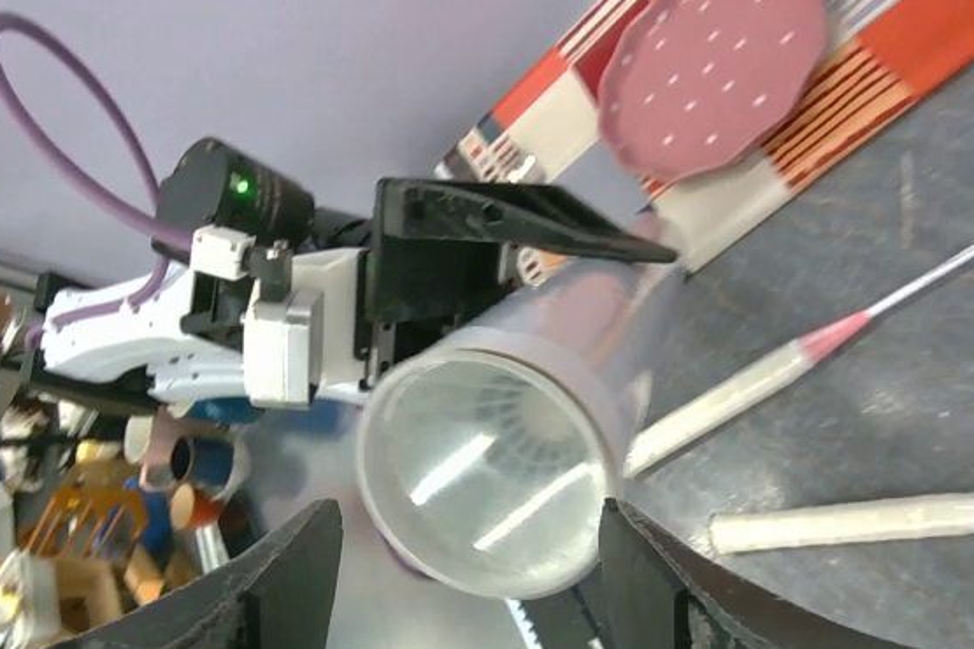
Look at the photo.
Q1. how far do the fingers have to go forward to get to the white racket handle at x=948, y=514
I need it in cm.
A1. Along the gripper's pointing direction, the white racket handle at x=948, y=514 lies ahead of the fingertips by 13.4 cm.

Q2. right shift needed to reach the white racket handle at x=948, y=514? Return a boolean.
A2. True

